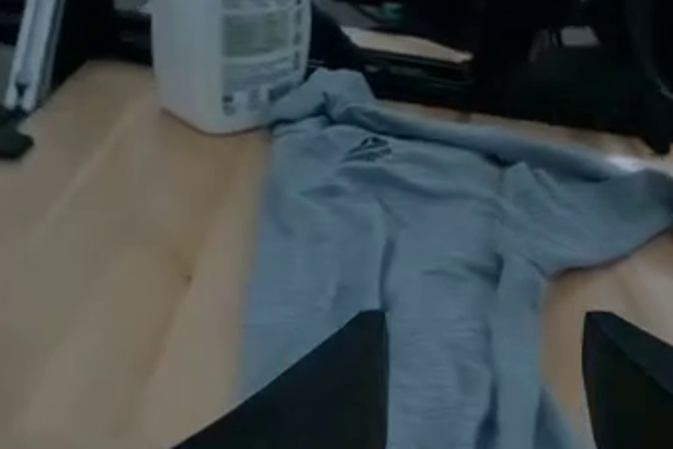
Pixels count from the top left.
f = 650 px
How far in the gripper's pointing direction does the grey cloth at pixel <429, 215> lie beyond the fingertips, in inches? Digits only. 11.8
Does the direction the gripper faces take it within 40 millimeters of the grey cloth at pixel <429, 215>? No
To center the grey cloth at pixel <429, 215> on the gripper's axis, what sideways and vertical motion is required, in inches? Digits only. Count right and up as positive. -0.3, -3.3
